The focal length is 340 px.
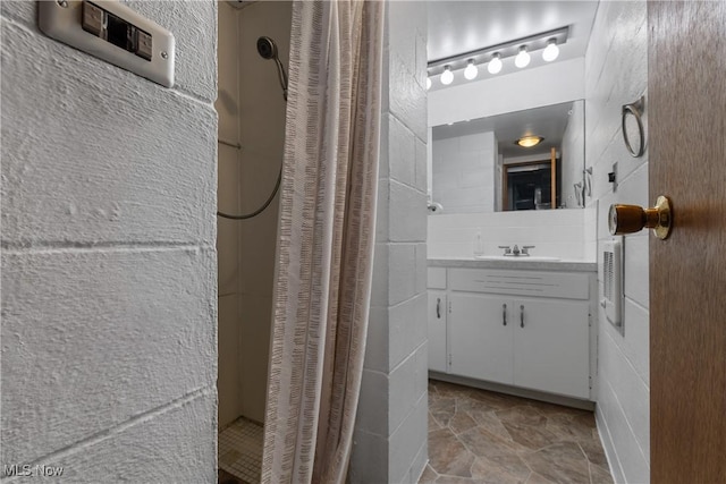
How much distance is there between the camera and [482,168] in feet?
8.30

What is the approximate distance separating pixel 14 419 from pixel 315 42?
2.60 feet

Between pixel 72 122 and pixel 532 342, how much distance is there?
7.12 ft

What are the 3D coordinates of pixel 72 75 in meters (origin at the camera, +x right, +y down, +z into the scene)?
(-0.29, -0.17, 0.33)

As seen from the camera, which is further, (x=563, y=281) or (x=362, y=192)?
(x=563, y=281)

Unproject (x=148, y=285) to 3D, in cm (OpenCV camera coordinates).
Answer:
(-26, 5, 40)

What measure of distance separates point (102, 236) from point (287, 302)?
0.41 meters

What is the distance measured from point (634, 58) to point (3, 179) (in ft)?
5.13

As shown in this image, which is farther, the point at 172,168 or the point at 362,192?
the point at 362,192

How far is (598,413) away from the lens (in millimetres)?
1770

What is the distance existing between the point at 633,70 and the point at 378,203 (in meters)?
0.96

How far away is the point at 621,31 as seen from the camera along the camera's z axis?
1314mm

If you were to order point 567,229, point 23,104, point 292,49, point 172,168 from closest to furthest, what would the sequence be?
point 23,104
point 172,168
point 292,49
point 567,229

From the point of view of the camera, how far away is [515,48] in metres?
2.19

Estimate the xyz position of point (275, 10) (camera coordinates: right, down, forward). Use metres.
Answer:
(-0.40, -1.05, 1.52)

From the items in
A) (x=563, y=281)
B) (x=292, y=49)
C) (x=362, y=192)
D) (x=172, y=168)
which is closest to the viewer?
(x=172, y=168)

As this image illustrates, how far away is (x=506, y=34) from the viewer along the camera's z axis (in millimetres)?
2098

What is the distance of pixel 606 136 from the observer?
158cm

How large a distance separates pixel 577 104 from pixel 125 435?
2789mm

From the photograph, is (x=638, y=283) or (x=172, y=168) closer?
(x=172, y=168)

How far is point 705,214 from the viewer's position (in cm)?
39

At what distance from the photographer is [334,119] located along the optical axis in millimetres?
777

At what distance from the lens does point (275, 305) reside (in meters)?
0.73
